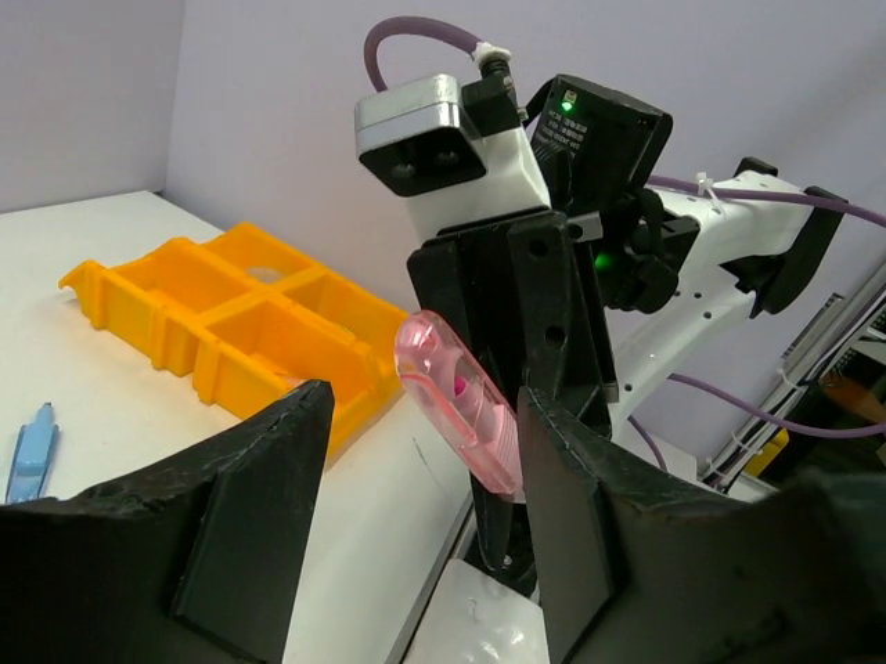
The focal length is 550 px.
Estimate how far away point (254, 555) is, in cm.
9.4
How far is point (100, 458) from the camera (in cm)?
45.9
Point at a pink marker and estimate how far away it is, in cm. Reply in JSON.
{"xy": [440, 374], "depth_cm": 14.4}
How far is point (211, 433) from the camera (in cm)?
52.6
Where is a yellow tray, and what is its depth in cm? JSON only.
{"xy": [241, 311], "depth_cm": 57.5}
